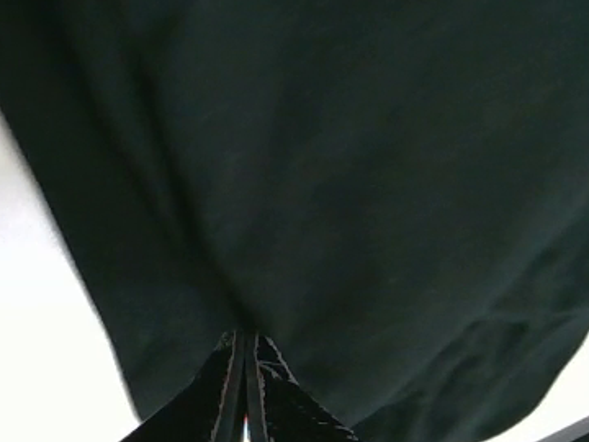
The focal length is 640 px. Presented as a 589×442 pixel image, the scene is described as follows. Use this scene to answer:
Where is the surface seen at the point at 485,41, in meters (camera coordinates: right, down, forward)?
(0.048, -0.046, 0.172)

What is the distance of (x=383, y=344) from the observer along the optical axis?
0.21 meters

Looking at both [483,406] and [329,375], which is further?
[483,406]

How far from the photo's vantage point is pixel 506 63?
180 millimetres

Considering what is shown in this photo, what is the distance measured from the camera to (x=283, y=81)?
151mm

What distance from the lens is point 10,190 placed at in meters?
0.13

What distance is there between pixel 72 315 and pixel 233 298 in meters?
0.04

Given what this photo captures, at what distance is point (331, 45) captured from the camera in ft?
0.50

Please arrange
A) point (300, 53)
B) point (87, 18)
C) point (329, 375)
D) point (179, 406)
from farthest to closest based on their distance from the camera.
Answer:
point (329, 375), point (300, 53), point (87, 18), point (179, 406)

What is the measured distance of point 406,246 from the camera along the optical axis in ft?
0.63

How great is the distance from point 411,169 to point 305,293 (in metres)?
0.05

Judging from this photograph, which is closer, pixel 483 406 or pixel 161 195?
pixel 161 195

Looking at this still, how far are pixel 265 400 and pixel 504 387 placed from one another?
0.20 meters

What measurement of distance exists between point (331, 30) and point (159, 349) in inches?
3.73

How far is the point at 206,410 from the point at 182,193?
2.78 inches

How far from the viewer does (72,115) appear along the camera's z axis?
0.438 ft

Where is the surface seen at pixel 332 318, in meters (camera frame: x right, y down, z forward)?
(0.011, 0.030, 0.196)

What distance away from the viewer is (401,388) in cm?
23.4

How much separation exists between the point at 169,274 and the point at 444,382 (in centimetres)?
13.3

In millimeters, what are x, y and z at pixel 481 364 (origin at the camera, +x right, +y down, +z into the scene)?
(73, 57, 254)

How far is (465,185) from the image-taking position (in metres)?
0.19

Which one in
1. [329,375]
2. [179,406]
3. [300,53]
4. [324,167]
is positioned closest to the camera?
[179,406]

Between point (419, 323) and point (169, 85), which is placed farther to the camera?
point (419, 323)
